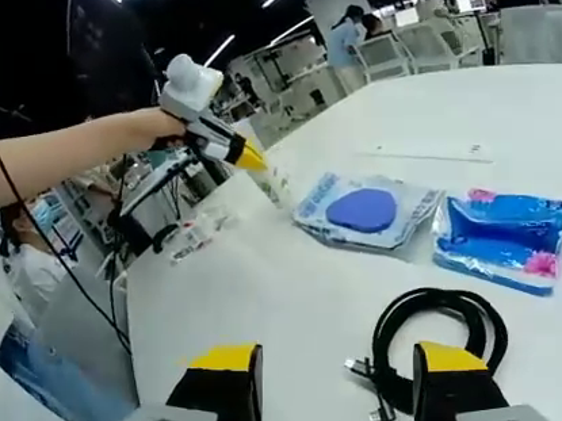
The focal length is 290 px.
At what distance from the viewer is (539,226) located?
170 mm

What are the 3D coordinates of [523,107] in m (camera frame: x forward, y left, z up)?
(0.369, -0.445, 0.205)

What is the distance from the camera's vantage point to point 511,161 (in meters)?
0.289

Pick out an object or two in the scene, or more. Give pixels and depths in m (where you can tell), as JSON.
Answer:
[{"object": "wet-wipe pack", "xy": [364, 210], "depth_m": 0.361}, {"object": "coiled black cable", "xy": [439, 332]}]

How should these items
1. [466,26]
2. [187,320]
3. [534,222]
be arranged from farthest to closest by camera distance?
[466,26] → [187,320] → [534,222]

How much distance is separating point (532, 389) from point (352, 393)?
5.50 inches

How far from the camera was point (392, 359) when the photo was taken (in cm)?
19.4

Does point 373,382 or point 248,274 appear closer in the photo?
point 373,382

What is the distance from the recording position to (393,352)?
0.199m

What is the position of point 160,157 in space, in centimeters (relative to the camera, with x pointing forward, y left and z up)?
(145.9, 67.0, 28.7)

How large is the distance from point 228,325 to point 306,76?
5120 millimetres

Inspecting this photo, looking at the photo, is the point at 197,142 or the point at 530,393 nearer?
the point at 530,393

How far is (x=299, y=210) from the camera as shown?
0.444 m

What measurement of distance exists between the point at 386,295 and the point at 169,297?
0.395 m

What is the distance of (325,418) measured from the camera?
0.181m

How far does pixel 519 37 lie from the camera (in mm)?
834

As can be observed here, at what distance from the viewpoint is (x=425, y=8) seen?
239.4 cm

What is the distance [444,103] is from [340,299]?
547 millimetres
